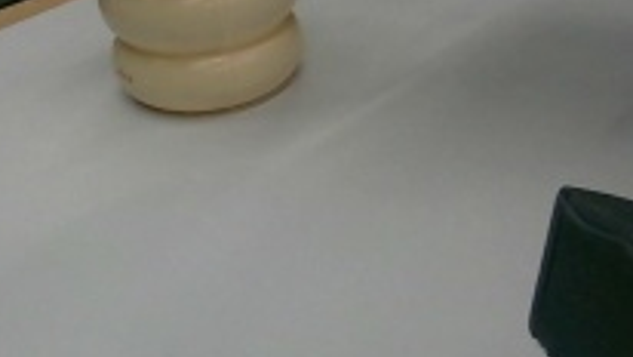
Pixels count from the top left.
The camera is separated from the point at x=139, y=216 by 28.0 cm.
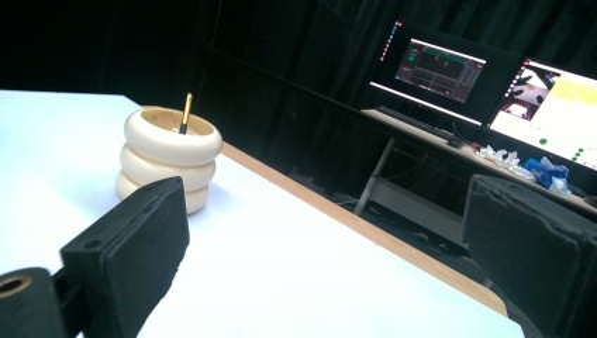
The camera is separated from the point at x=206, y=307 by 25.4 cm.
